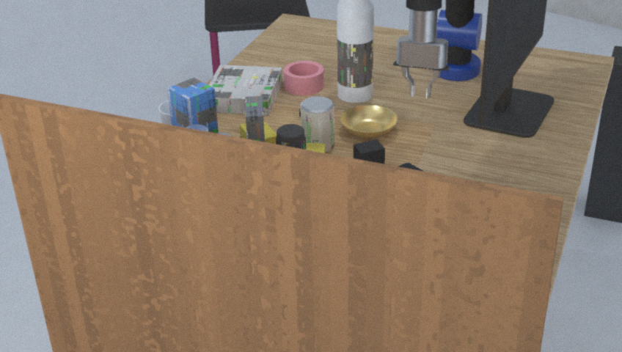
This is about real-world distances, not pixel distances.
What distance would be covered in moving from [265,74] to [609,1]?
3006 millimetres

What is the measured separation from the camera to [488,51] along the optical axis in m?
1.807

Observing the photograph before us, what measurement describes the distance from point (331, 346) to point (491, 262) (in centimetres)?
36.5

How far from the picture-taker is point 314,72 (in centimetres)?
228.7

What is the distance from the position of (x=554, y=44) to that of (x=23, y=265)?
2.837 m

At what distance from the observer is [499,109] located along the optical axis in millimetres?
2113

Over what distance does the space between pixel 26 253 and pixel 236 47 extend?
1.840m

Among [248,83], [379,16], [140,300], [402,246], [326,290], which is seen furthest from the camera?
[379,16]

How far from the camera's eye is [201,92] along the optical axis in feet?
6.039

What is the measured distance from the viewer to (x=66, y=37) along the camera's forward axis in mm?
4768

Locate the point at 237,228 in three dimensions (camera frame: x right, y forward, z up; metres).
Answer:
(-0.125, 1.511, -0.089)

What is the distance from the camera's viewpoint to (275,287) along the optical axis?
1.547 meters

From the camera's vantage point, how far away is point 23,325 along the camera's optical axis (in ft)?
9.258

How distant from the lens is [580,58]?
2380 mm

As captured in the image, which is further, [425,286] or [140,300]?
[140,300]

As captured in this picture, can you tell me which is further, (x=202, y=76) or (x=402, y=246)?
(x=202, y=76)

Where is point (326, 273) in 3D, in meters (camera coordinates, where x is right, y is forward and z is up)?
(0.026, 1.486, -0.161)

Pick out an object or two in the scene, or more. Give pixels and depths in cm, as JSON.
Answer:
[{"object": "bowl", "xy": [368, 120], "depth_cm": 210.4}, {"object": "box", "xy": [243, 85], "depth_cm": 219.4}]
